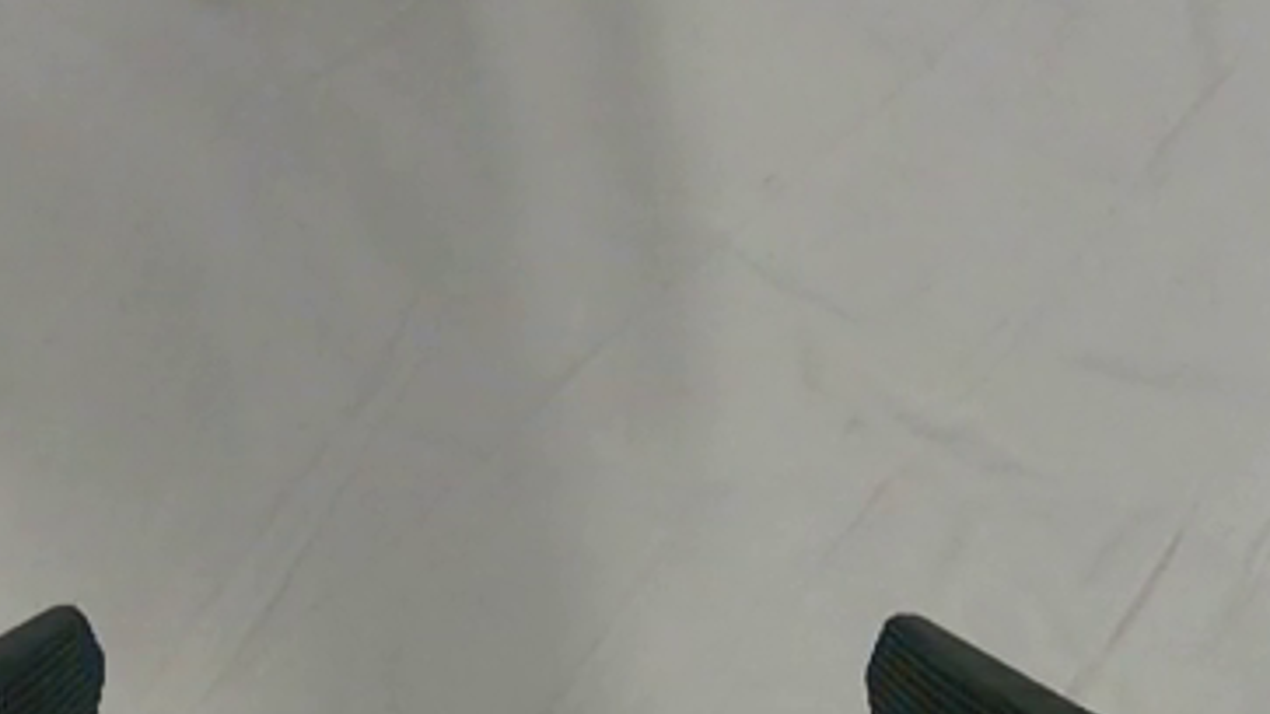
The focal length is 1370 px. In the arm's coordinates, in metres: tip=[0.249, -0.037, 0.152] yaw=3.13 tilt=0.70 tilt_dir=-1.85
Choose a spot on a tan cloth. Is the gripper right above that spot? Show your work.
Tan cloth: pixel (893, 117)
Spot straight below the gripper: (339, 437)
Offset right in the image ≈ 0.121 m
Offset up in the image ≈ 0.067 m
Image right, in the arm's axes = (cos(yaw), sin(yaw)) = (cos(3.13), sin(3.13)) = (-1.000, 0.012)
Image up, in the arm's axes = (-sin(yaw), cos(yaw)) = (-0.012, -1.000)
Move = offset right × image right + offset up × image up = 0.121 × (-1.000, 0.012) + 0.067 × (-0.012, -1.000) = (-0.122, -0.066) m
New position = tip + move = (0.249, -0.037) + (-0.122, -0.066) = (0.127, -0.103) m
Length of the move = √((-0.122)² + (-0.066)²) = 0.139 m
Lined up (within 0.02 m)? 0.139 ≥ 0.02, so no
